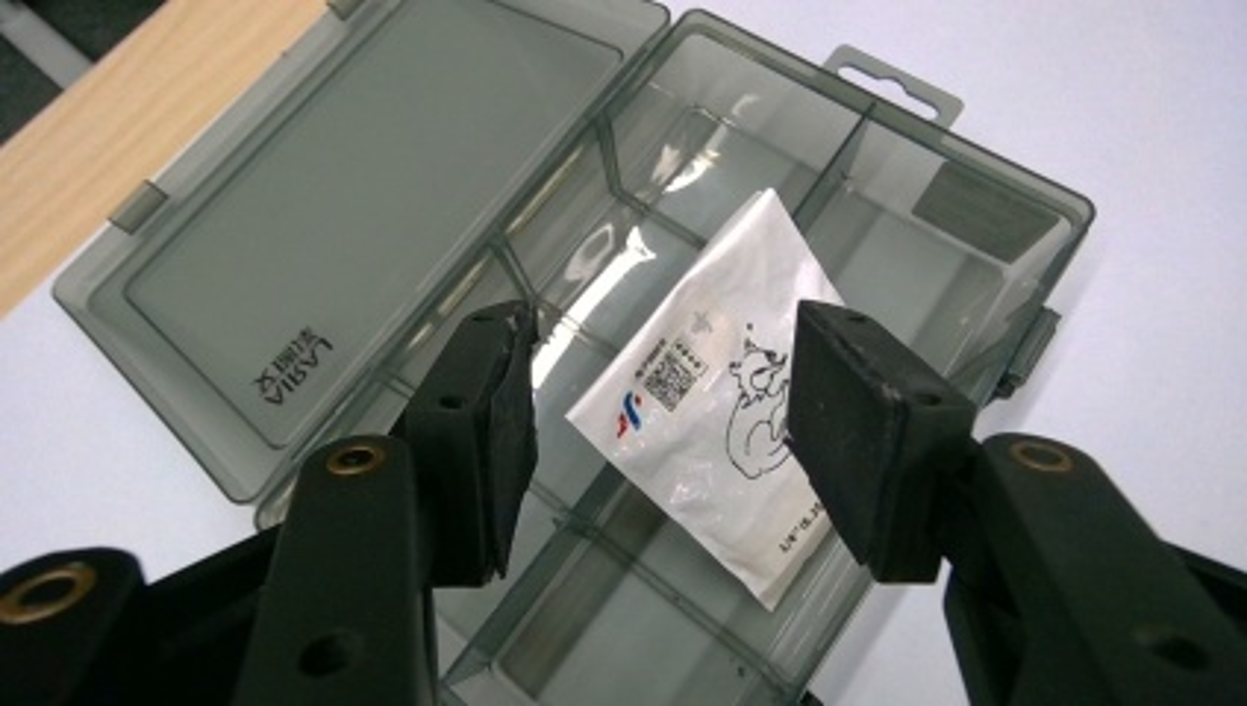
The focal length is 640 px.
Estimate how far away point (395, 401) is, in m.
0.185
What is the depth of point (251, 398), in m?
0.197
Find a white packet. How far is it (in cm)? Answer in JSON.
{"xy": [680, 413], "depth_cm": 15.9}
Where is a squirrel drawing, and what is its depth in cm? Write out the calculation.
Pixel: (760, 416)
Edges: (757, 348), (757, 475)
Size in the image = 475 − 348 = 127 px
True size ≈ 3.3 cm
Depth = focal length × true size / size in the image = 640 × 3.3 / 127 = 16.6 cm
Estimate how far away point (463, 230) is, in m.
0.215
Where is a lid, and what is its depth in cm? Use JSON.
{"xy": [257, 275], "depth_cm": 22.0}
